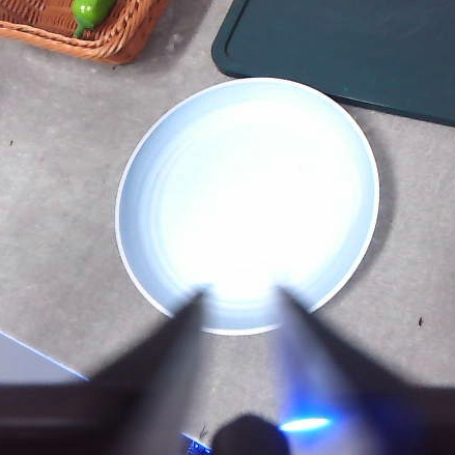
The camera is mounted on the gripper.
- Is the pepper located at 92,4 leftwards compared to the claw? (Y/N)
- Y
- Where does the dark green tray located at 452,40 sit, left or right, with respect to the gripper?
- right
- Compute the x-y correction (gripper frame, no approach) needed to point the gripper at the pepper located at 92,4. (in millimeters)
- left: 138 mm / up: 88 mm
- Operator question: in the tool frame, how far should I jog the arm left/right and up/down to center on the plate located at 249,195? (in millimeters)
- right: 5 mm / down: 54 mm
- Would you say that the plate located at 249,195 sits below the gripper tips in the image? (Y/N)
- N
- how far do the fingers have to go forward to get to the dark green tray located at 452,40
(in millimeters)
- approximately 278 mm
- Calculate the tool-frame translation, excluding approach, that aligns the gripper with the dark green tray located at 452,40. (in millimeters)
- right: 161 mm / up: 59 mm
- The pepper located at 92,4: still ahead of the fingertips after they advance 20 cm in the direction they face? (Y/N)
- Y
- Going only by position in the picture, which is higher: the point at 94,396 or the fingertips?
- the fingertips
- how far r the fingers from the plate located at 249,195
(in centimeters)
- approximately 24.6 cm
